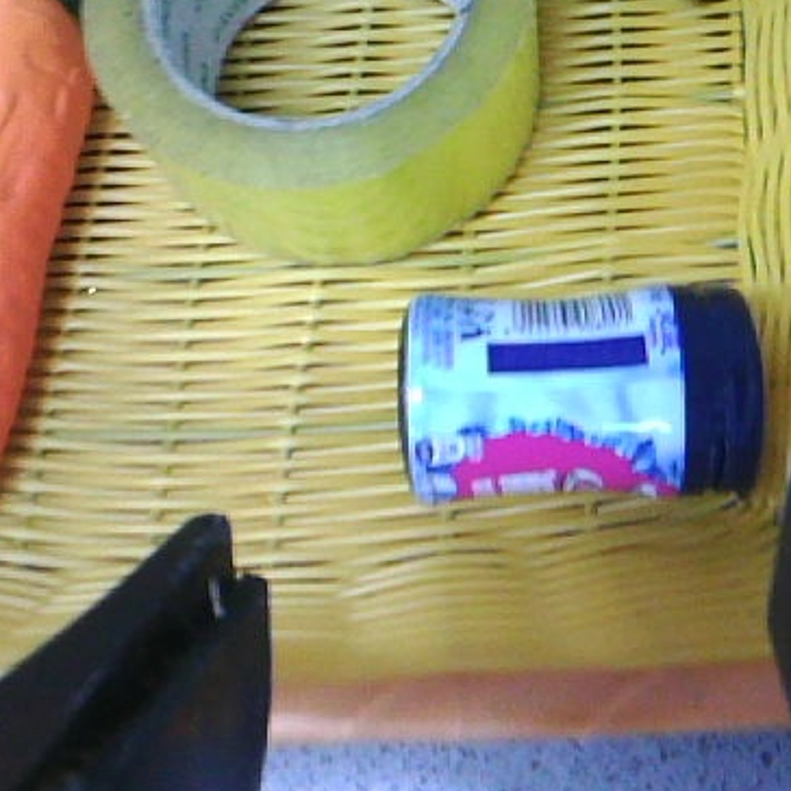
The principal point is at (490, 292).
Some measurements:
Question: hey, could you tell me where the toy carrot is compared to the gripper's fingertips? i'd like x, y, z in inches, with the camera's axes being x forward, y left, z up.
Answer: (6.2, 5.0, 3.1)

